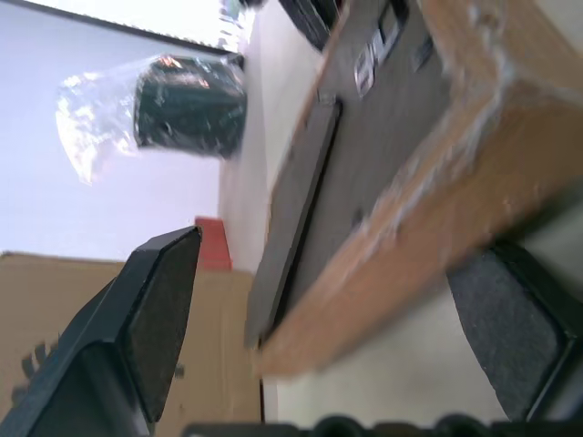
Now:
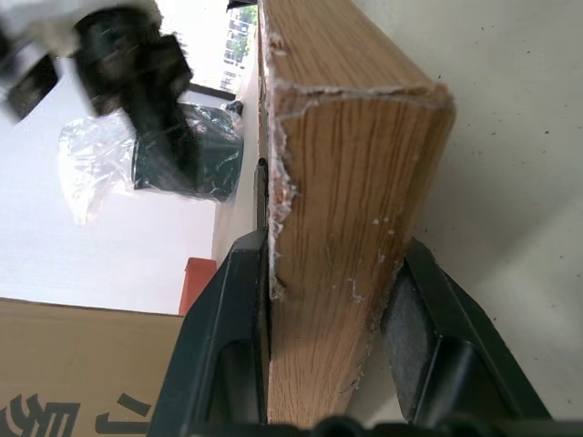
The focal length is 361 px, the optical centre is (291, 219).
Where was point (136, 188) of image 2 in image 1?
[139, 145]
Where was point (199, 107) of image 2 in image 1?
[198, 60]
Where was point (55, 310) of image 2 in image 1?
[67, 263]
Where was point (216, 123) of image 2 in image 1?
[217, 77]
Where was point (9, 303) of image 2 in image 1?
[22, 256]
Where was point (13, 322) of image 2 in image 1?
[27, 275]
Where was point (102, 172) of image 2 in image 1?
[103, 132]
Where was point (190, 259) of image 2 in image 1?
[197, 218]
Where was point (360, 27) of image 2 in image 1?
moved
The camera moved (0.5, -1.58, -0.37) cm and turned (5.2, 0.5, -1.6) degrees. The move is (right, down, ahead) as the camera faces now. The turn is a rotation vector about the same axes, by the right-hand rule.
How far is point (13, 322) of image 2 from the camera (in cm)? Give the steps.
Same point in image 1: (27, 275)
Lens distortion: too large to triangulate
Depth by eye ≈ 24.2 cm
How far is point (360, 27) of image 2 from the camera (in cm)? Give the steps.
Same point in image 1: it moved, so can't triangulate
Depth by eye ≈ 8.0 cm
